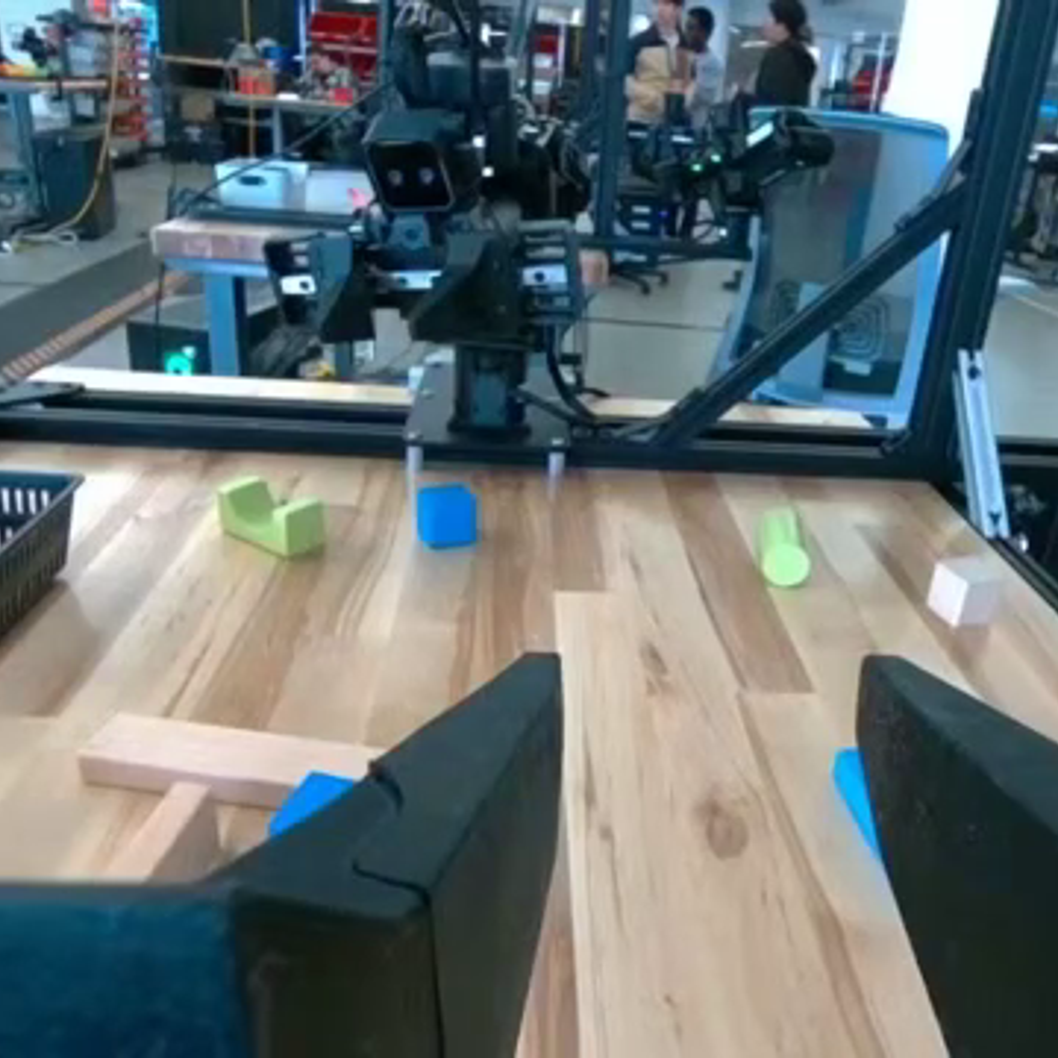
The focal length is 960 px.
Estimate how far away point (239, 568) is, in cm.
55.5
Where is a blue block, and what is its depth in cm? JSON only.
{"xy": [448, 504], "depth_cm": 60.2}
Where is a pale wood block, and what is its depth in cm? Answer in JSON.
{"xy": [148, 750], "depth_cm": 38.8}
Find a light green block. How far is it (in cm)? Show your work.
Position in the image: (286, 530)
Edge pixels: (219, 497), (323, 539)
Size in pixels = √((323 - 219)² + (539 - 497)²) = 112 px
Actual size ≈ 6.8 cm
Distance = focal length · actual size / size in pixels = 960 · 6.8 / 112 = 58.3 cm
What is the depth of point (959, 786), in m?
0.081
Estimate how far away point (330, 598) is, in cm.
53.7
